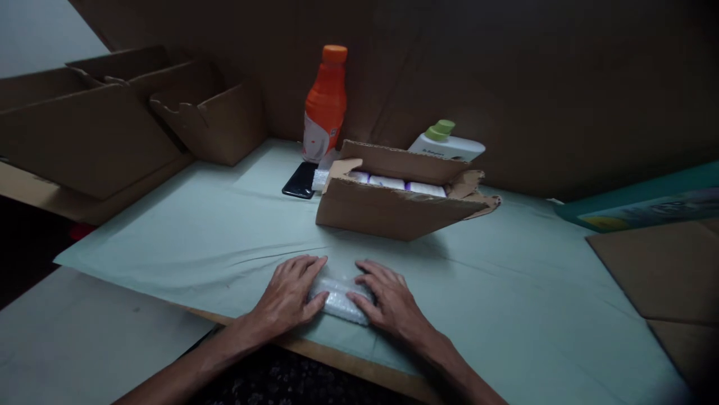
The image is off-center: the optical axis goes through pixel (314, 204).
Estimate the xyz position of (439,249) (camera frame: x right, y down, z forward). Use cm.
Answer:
(27.2, 13.1, 38.4)

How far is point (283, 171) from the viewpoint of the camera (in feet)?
1.603

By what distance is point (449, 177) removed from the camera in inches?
12.35

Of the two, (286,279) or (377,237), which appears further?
(377,237)

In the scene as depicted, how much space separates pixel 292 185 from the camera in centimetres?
45.2

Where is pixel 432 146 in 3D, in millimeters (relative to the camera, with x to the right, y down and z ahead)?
(265, -169, 398)

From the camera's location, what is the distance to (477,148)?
1.279 ft

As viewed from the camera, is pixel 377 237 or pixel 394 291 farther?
pixel 377 237

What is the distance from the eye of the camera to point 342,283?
305 mm

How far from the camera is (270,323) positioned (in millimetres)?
221

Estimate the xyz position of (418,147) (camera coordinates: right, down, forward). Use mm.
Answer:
(242, -172, 411)

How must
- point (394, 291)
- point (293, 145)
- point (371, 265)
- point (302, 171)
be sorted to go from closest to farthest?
point (394, 291), point (371, 265), point (302, 171), point (293, 145)

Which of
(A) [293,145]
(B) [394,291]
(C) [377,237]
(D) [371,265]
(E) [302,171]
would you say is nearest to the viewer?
(B) [394,291]

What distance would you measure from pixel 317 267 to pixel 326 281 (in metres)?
0.055

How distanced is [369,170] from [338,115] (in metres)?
0.191

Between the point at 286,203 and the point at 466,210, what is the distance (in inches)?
12.98

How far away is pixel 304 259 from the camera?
30.4 centimetres

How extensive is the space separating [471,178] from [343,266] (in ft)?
0.949

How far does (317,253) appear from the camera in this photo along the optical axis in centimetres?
34.7

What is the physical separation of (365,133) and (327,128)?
0.133m

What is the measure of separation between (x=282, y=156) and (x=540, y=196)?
2.568ft

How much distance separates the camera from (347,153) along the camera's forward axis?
1.010ft

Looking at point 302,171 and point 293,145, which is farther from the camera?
point 293,145
